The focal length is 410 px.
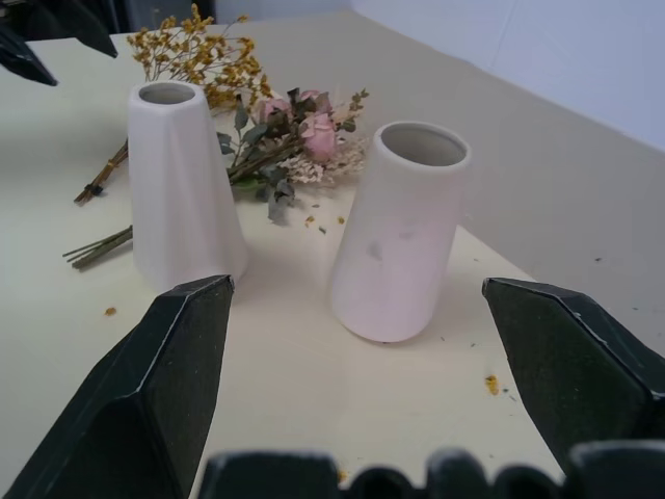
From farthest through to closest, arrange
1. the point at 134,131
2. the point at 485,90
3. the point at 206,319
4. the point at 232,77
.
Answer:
1. the point at 485,90
2. the point at 232,77
3. the point at 134,131
4. the point at 206,319

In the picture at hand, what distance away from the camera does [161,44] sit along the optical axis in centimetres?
47.3

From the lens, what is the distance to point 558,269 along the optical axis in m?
0.38

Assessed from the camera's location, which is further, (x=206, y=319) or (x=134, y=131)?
(x=134, y=131)

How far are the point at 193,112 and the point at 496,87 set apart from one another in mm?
627

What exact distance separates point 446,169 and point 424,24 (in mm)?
724

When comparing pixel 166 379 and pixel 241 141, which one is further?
pixel 241 141

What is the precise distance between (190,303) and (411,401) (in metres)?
0.22

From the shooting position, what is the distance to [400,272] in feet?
0.82

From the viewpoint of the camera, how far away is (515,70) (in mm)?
705

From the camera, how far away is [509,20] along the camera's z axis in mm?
682

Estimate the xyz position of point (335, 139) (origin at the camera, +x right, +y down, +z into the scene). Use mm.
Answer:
(6, -102, 399)

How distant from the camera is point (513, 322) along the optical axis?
91 millimetres

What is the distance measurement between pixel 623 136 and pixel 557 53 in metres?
0.16

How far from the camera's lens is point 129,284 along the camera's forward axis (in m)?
0.31

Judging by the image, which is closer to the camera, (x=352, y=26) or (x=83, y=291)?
(x=83, y=291)

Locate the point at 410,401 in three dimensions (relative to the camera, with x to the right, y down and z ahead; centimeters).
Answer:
(5.3, 10.0, 26.4)

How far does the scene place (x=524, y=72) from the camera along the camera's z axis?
0.69 meters

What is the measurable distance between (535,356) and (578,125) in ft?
2.20

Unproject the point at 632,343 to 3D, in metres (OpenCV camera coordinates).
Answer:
(0.048, 0.016, 0.065)

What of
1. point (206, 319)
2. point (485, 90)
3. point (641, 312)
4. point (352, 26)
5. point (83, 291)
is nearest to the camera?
point (206, 319)

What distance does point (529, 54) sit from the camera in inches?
26.69

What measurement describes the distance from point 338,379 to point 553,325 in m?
0.21
